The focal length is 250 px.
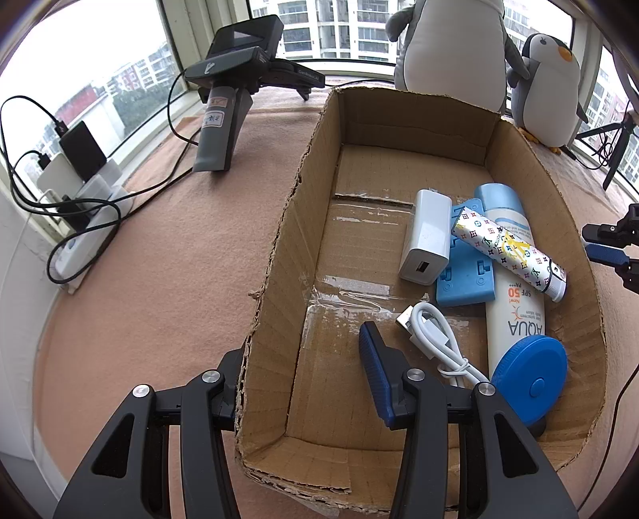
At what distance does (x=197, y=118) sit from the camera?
1.008 feet

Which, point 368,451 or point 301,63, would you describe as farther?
point 301,63

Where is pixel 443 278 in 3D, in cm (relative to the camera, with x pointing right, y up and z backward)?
(7.6, -0.8, -13.0)

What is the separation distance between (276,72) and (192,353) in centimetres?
27.3

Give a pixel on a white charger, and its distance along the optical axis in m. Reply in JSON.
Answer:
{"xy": [427, 236], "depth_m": 0.117}

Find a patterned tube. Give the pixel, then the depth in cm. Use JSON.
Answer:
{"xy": [507, 251], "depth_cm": 10.2}

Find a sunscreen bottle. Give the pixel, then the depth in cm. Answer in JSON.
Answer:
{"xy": [515, 311], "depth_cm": 9.6}

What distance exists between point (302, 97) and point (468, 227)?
323 millimetres

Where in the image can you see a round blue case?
(531,375)

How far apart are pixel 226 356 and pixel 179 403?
0.093ft

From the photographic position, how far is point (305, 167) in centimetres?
11.5

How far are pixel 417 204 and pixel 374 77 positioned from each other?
1.201 feet

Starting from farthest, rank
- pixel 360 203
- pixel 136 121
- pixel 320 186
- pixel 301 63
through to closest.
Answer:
pixel 301 63, pixel 136 121, pixel 360 203, pixel 320 186

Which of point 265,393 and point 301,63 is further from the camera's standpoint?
point 301,63

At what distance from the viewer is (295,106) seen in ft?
0.963

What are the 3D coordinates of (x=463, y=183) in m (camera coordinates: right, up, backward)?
(0.132, 0.072, -0.180)

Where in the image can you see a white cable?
(435, 331)

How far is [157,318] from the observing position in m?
0.147

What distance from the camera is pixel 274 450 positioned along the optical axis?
7.6 centimetres

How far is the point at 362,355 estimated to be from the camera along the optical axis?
0.116 m

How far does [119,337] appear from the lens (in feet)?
0.462

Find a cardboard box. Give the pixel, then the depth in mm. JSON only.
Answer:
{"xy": [279, 248], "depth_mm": 92}

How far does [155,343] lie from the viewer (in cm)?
13.8
